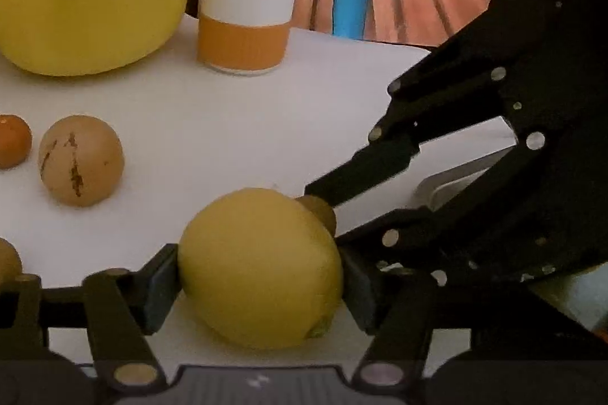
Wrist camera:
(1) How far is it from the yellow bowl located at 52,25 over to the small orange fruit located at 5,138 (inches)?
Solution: Around 3.3 inches
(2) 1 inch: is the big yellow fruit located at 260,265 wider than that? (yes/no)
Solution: Yes
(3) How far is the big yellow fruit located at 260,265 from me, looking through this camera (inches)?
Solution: Around 4.9 inches
